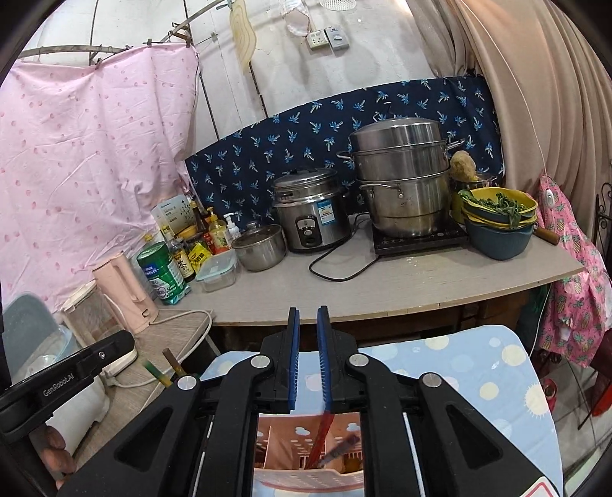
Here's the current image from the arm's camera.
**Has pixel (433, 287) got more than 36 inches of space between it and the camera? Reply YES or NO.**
NO

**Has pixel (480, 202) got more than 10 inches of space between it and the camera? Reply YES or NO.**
YES

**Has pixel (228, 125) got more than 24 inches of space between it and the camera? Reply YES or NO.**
YES

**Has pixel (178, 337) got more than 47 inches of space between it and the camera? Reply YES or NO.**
NO

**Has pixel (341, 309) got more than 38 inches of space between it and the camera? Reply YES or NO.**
NO

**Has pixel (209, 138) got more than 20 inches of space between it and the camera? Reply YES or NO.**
YES

